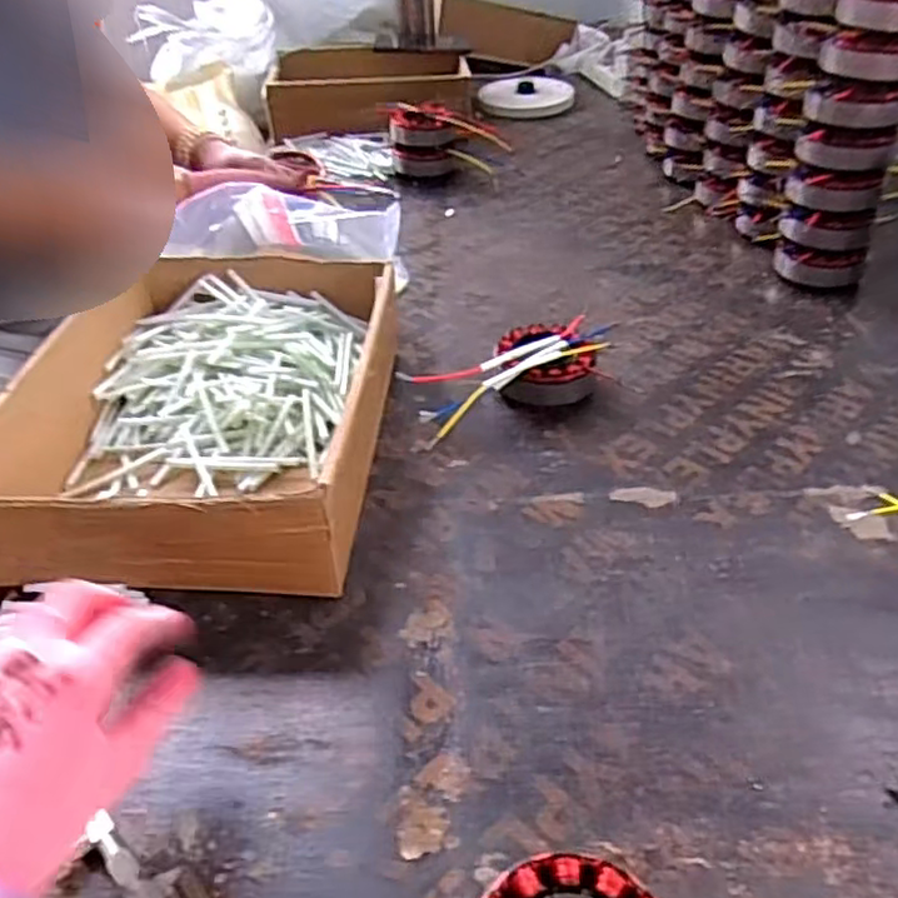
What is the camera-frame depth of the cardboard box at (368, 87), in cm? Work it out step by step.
Opposite edges: (265, 97), (471, 78)
Actual size parallel to the image plane ≈ 32.4 cm
Apparent size = sqrt((471 - 265)^2 + (97 - 78)^2) = 207 px
Focal length ≈ 780 px
Distance = focal length * actual size / apparent size = 780 * 32.4 / 207 = 122.1 cm
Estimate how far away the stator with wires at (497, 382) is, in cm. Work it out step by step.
Opposite edges: (419, 412), (608, 330)
Actual size parallel to the image plane ≈ 17.5 cm
Apparent size = sqrt((608 - 419)^2 + (412 - 330)^2) = 206 px
Distance = focal length * actual size / apparent size = 780 * 17.5 / 206 = 66.3 cm
